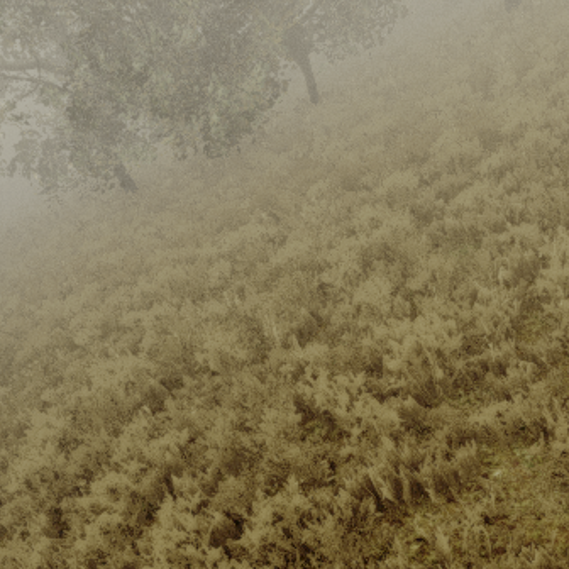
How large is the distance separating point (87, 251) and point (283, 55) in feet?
25.8

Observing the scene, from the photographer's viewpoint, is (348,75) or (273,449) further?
(348,75)

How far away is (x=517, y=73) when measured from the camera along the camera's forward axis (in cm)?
1174

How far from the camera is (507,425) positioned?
4.17 meters

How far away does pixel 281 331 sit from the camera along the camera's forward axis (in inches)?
256

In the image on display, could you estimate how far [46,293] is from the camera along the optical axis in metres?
12.5

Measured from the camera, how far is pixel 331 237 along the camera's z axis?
27.6ft

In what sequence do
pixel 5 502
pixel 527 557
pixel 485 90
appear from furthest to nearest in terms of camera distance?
pixel 485 90
pixel 5 502
pixel 527 557

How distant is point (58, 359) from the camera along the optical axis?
8.80m

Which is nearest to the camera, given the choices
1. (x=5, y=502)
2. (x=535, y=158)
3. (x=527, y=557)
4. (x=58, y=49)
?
(x=527, y=557)

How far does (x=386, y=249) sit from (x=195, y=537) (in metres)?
4.68

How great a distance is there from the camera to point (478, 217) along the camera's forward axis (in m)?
6.96

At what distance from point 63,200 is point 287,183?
17688mm

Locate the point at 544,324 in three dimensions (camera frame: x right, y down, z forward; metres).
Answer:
(2.38, 0.39, 5.37)

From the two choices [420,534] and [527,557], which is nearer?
[527,557]

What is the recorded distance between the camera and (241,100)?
556 inches

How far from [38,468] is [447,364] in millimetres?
4334

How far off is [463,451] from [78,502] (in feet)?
10.6

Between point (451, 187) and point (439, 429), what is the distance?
4.89 metres

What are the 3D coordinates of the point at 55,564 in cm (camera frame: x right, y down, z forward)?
(-214, 261, 468)

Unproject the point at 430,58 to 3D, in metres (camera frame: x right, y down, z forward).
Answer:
(4.05, -6.38, 16.45)

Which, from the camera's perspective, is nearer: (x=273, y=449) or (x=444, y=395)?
(x=273, y=449)

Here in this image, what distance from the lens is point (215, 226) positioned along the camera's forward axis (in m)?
11.2
